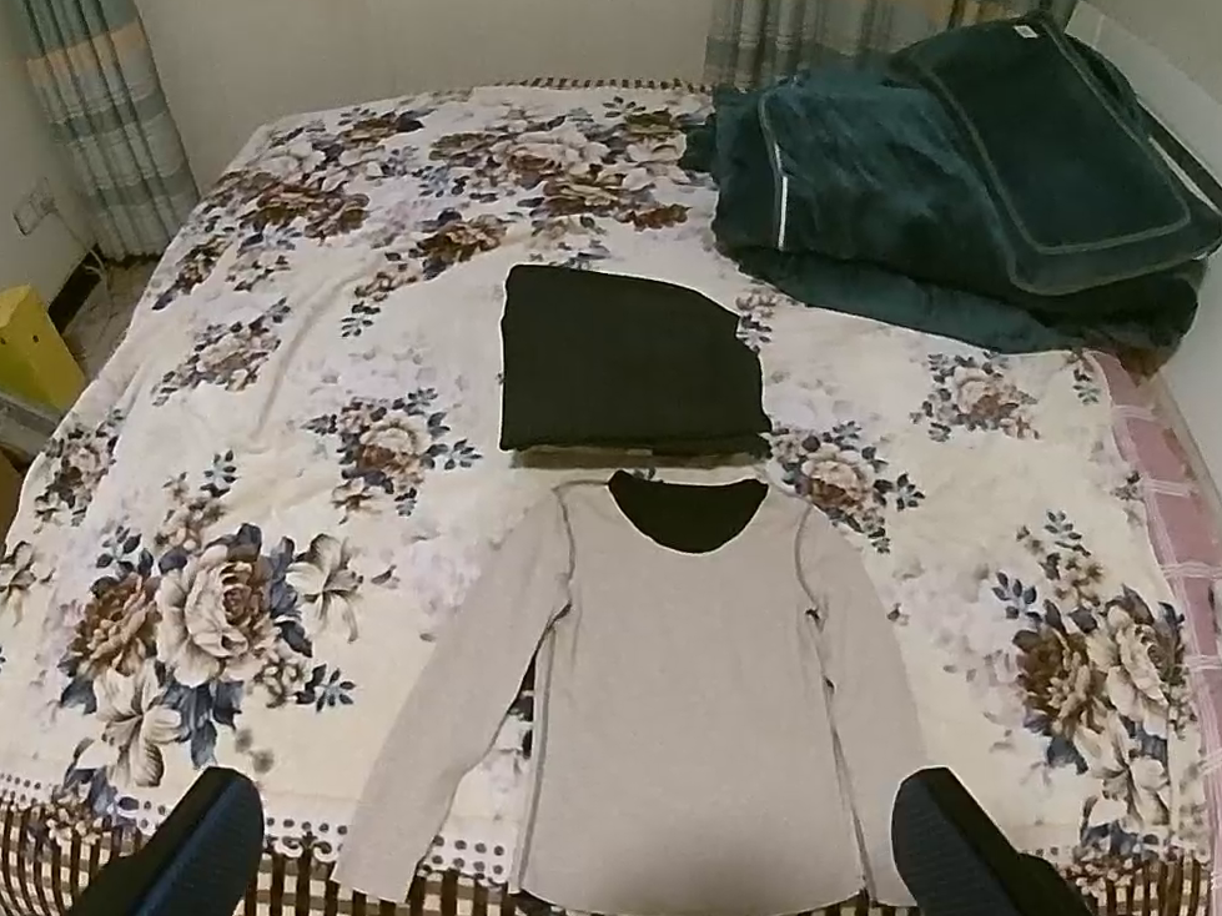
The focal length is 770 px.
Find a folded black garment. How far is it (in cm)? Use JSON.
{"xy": [625, 358], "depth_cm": 78.7}
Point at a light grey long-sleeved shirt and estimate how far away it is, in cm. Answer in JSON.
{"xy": [679, 687], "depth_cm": 71.2}
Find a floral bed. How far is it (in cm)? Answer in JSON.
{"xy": [220, 477], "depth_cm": 86.4}
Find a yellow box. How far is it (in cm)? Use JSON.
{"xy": [14, 338], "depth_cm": 135.8}
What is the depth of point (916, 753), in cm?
65.8
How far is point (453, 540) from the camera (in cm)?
80.6
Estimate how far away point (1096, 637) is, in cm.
71.3
